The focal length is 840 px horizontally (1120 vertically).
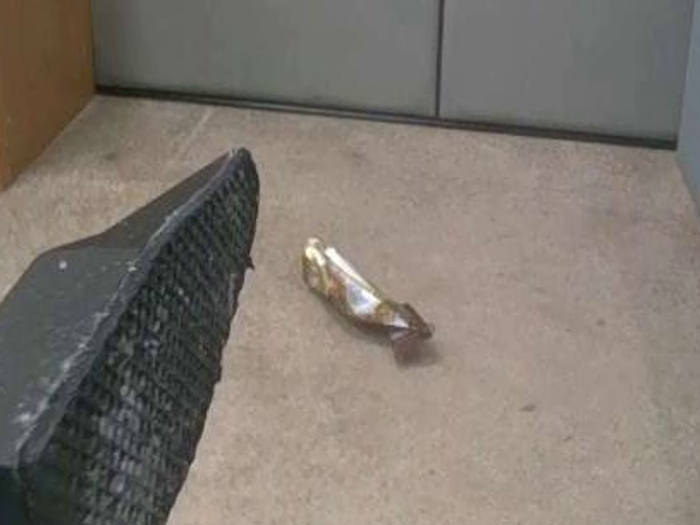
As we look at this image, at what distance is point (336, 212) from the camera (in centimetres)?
114.5

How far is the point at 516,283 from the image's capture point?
3.336 ft

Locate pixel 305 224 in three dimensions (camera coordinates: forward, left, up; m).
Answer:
(1.119, 0.053, 0.038)

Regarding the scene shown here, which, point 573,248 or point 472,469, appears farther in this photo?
point 573,248

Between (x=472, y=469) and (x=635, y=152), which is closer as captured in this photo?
(x=472, y=469)

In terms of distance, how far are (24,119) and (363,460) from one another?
2.139 feet

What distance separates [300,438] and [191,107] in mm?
698

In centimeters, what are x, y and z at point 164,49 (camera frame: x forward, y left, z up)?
(139.5, 28.4, 25.5)

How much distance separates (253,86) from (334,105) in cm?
13.0

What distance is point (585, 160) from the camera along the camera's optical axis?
4.218 feet

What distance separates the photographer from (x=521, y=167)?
4.161 feet

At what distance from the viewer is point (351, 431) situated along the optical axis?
32.33 inches

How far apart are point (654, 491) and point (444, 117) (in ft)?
2.312

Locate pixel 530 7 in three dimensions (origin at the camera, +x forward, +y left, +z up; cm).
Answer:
(124.2, -27.3, 29.1)

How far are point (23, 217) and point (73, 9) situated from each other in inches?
11.28

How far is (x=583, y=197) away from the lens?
1.190 m

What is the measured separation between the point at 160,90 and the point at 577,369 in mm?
820

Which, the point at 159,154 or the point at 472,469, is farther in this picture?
the point at 159,154

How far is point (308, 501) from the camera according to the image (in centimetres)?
75.4

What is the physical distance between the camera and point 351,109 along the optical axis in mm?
1380

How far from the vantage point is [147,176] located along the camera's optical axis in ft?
4.029
